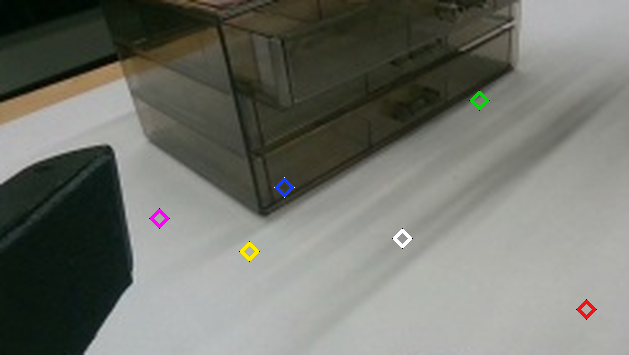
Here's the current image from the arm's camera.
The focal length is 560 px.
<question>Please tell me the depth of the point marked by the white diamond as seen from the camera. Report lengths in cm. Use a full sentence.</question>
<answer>The point marked by the white diamond lies at roughly 26.4 centimeters from the camera.</answer>
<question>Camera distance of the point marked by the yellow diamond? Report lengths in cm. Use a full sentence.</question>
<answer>Relative to the camera, the point marked by the yellow diamond sits at a depth of 27.1 centimeters.</answer>
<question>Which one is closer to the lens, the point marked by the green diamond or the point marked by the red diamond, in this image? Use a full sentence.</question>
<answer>Checking the point marked by the green diamond against the point marked by the red diamond, the one with less depth is the point marked by the red diamond.</answer>
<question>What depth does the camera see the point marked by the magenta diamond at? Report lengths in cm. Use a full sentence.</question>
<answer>Along the camera's viewing axis, the point marked by the magenta diamond is 30.4 centimeters out.</answer>
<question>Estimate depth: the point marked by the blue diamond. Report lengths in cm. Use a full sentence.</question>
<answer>In camera coordinates, the point marked by the blue diamond has a depth of 29.4 centimeters.</answer>
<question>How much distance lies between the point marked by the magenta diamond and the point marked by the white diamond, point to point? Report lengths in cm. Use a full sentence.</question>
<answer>The distance of the point marked by the magenta diamond from the point marked by the white diamond is about 13.1 centimeters.</answer>
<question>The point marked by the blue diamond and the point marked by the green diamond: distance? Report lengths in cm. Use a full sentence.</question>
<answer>The straight-line distance between the point marked by the blue diamond and the point marked by the green diamond is 16.3 centimeters.</answer>
